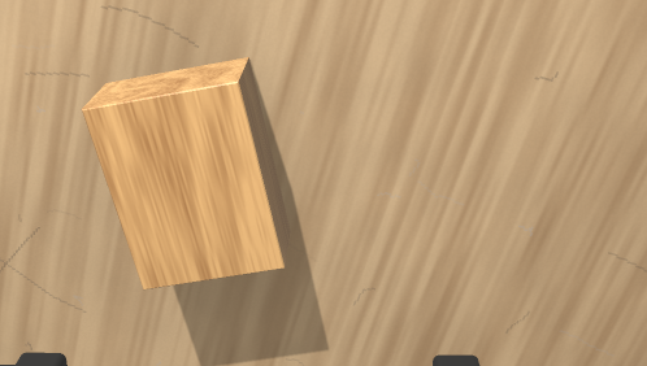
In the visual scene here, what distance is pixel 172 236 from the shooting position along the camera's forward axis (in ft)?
0.803

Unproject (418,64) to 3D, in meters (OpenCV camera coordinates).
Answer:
(0.029, -0.036, 0.248)

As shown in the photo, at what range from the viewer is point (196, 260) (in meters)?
0.248

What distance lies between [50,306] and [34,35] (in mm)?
99

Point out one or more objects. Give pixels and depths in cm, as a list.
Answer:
- block (191, 173): 23.6 cm

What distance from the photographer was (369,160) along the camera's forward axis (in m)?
0.261

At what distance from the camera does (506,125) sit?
255mm

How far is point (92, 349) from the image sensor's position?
29.5cm

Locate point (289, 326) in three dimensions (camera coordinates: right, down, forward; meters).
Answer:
(-0.013, 0.052, 0.288)

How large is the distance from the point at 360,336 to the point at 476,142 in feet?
0.275

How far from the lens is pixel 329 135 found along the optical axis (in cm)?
25.8

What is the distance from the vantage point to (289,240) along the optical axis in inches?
10.79

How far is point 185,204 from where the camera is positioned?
240 mm
